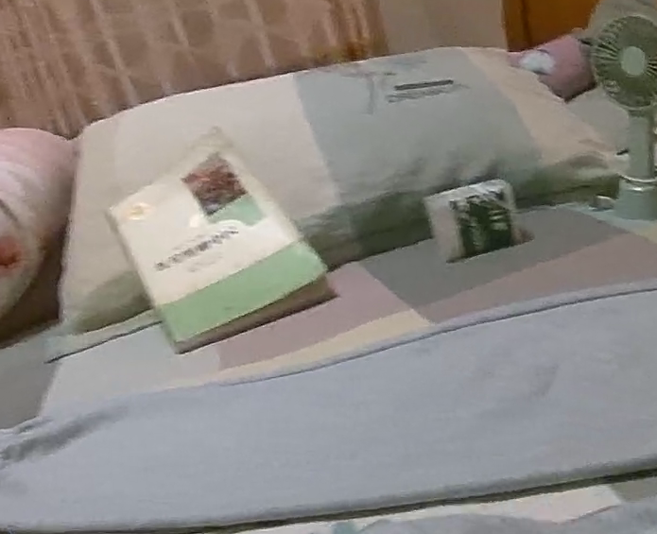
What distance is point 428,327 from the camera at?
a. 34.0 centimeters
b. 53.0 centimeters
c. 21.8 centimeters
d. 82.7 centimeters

b

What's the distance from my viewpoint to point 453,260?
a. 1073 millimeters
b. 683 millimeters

b

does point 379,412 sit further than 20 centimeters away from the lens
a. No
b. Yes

b

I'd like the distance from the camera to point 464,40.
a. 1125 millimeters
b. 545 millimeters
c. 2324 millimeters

c

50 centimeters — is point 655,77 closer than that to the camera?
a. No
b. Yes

a

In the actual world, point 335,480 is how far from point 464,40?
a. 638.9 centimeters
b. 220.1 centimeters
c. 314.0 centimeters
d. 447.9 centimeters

b

